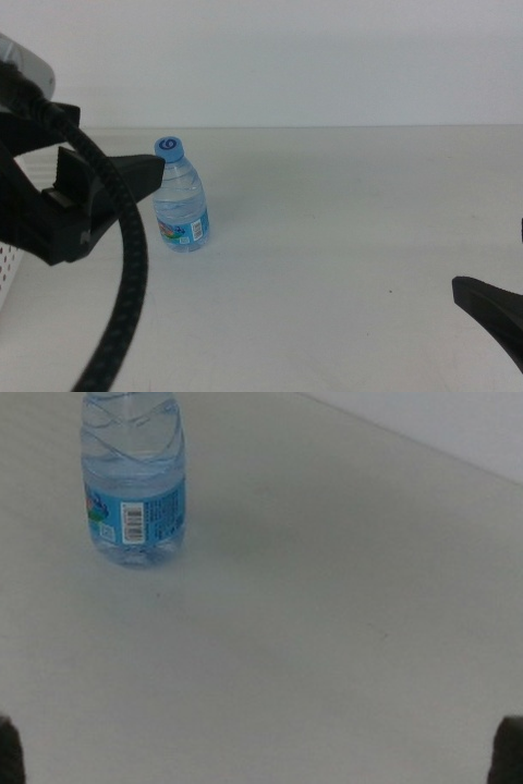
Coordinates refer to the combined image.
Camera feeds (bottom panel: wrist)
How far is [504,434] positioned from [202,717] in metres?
0.346

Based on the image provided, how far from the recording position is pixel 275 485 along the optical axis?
0.602 metres

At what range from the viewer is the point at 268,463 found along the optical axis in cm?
62.3

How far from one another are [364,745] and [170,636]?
0.135m

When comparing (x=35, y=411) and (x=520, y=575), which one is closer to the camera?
(x=520, y=575)

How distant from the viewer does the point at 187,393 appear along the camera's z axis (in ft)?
2.275

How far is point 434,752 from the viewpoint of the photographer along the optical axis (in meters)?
0.437

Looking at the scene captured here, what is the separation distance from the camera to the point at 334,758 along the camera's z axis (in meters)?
0.429

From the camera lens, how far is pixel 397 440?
0.657m

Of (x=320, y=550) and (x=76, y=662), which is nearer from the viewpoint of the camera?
(x=76, y=662)

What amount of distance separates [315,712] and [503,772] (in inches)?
13.31

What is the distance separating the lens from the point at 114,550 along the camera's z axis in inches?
19.84

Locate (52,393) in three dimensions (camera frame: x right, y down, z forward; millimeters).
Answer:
(-184, -172, 676)

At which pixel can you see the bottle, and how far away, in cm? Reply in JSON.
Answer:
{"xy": [132, 439], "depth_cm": 45.0}

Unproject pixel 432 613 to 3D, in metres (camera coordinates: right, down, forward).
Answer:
(0.110, 0.017, 0.514)

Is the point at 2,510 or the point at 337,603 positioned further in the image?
the point at 2,510

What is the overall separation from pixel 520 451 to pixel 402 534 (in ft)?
0.428

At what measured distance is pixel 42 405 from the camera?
66.2 centimetres
